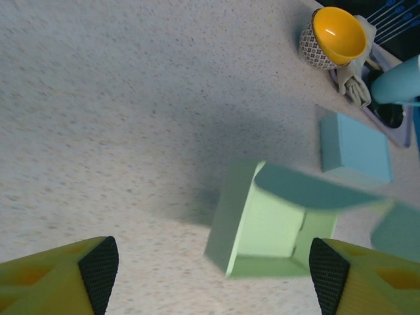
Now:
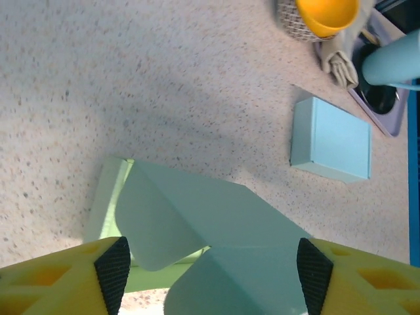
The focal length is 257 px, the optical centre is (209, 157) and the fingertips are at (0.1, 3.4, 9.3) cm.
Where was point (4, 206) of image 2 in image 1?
[116, 199]
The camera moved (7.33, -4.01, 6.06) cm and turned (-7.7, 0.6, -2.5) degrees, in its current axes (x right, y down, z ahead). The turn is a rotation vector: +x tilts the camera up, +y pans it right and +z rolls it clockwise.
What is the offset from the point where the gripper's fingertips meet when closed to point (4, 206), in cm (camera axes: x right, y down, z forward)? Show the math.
Match in image 1: (116, 199)
Lens distortion: small
With the camera's turn undone = (116, 199) rotated by (7.7, -0.6, 2.5) degrees = (113, 160)
Disparity in x = 113 − 4 = 109 px
Pixels from centre = 113 − 209 = -96 px
Depth = (focal length × move right − pixels from centre × move ahead) / disparity = (257 × 7.33 − (-96) × 6.06) / 109 = (1883.81 − (-581.76)) / 109 = 2465.57 / 109 = 22.6 cm
Right of the camera ≈ -18.3 cm
Down from the camera ≈ 4.4 cm
Offset = (right, down, depth) − fingertips = (-18.3, 4.4, 22.6) − (0.1, 3.4, 9.3) = (-18.4, 1.0, 13.3) cm
Would the fingertips close on that exact spot? no
